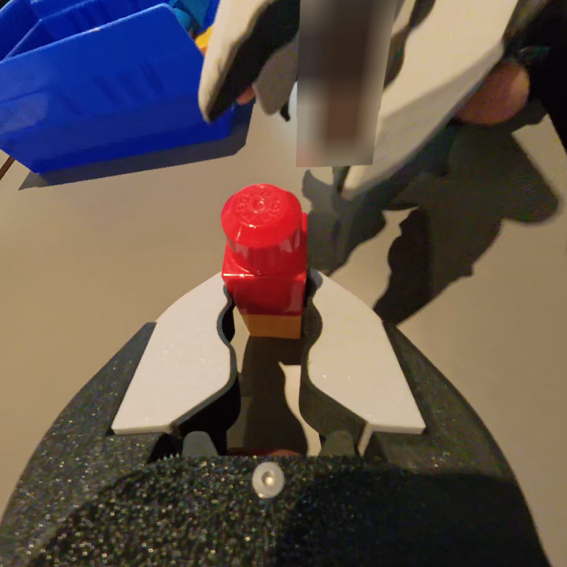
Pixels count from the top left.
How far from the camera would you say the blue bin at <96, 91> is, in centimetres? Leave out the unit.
23.7
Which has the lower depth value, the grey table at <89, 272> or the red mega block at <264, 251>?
red mega block
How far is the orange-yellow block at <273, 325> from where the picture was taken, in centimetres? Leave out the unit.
13.9
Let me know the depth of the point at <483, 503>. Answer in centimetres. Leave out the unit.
5.1
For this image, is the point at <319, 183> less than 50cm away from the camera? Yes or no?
yes
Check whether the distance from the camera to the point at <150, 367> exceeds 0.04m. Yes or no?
yes
